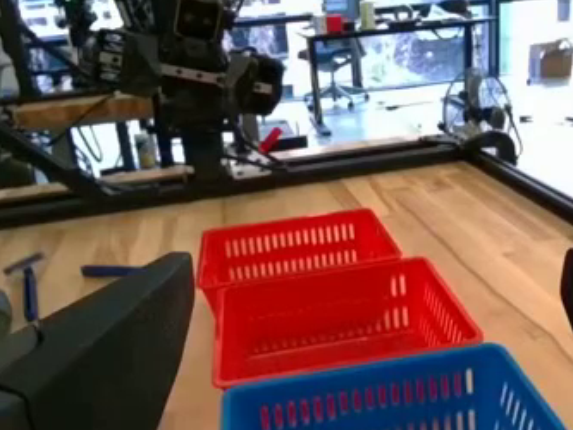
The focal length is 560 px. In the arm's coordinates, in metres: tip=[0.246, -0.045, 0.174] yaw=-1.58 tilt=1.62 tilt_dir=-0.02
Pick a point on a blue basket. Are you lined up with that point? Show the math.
Blue basket: at (431, 427)
Where the gripper would land, going straight down: below the image
Error right in the image ≈ 0.023 m
Error up in the image ≈ 0.155 m
Image right, in the arm's axes = (cos(yaw), sin(yaw)) = (cos(-1.58), sin(-1.58)) = (-0.009, -1.000)
Image up, in the arm's axes = (-sin(yaw), cos(yaw)) = (1.000, -0.009)
Move = error right × image right + error up × image up = 0.023 × (-0.009, -1.000) + 0.155 × (1.000, -0.009) = (0.155, -0.024) m
Goal = tip + move = (0.246, -0.045) + (0.155, -0.024) = (0.401, -0.069) m
Length of the move = √(0.155² + (-0.024)²) = 0.157 m
Lined up (within 0.02 m)? 0.157 ≥ 0.02, so no
